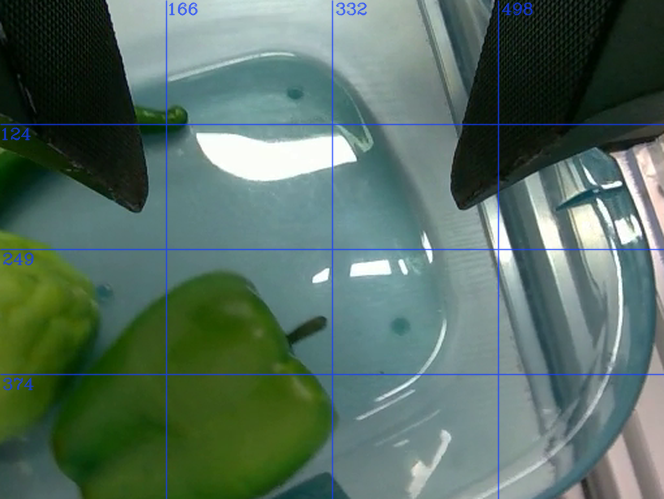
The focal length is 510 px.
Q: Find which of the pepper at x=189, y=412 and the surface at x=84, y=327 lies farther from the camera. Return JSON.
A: {"estimate": "surface at x=84, y=327"}
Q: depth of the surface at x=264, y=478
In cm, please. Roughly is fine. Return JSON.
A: {"estimate_cm": 15}
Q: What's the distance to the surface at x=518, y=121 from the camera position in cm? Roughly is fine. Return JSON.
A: {"estimate_cm": 11}
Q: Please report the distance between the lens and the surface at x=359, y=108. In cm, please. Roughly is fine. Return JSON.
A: {"estimate_cm": 26}
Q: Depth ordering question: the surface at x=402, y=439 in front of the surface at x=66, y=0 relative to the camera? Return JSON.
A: {"estimate": false}
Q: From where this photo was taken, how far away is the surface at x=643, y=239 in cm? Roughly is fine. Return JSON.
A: {"estimate_cm": 23}
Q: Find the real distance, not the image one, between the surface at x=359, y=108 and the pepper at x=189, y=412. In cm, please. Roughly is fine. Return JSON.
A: {"estimate_cm": 18}
